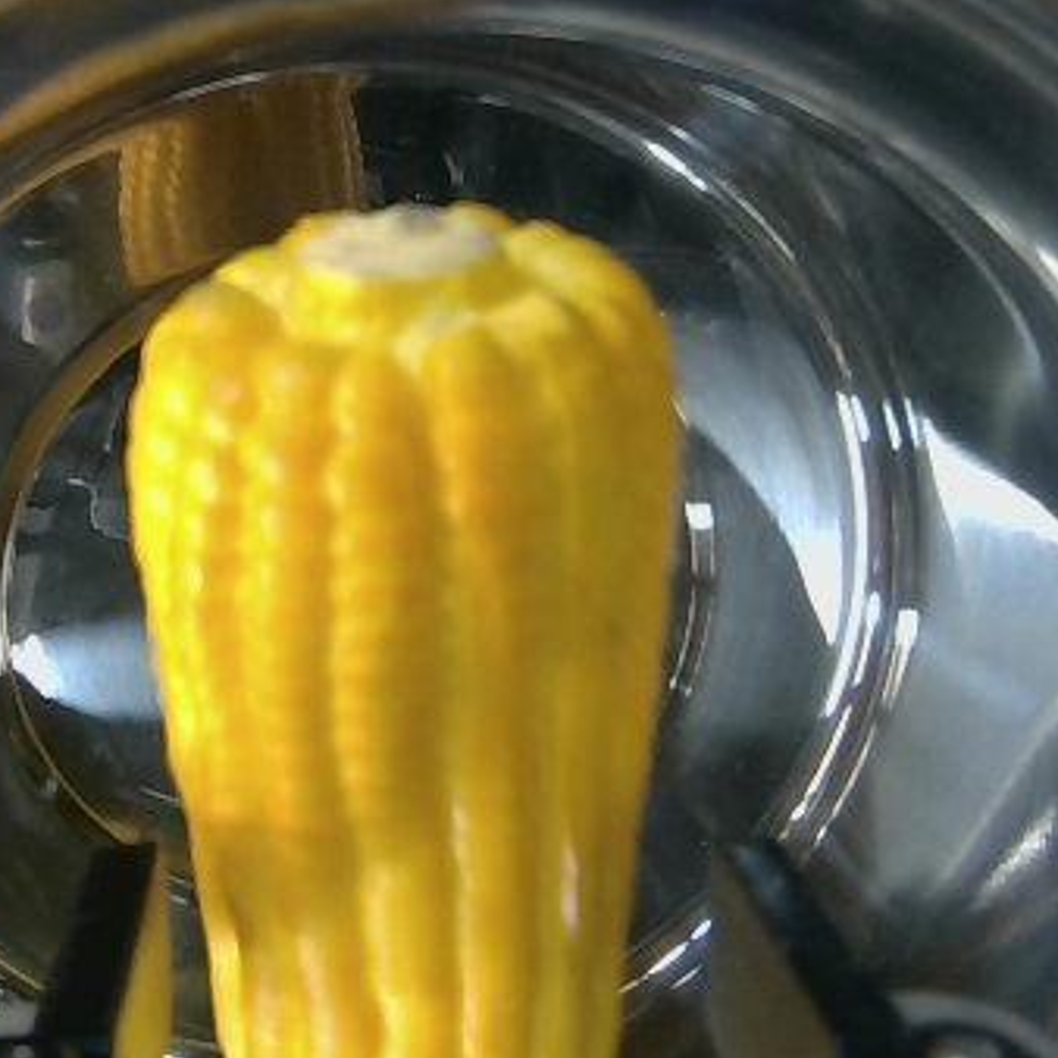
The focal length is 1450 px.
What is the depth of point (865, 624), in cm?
25.8
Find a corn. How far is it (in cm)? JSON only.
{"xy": [405, 421], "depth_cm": 14.2}
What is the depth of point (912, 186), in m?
0.185
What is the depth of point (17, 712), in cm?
26.5
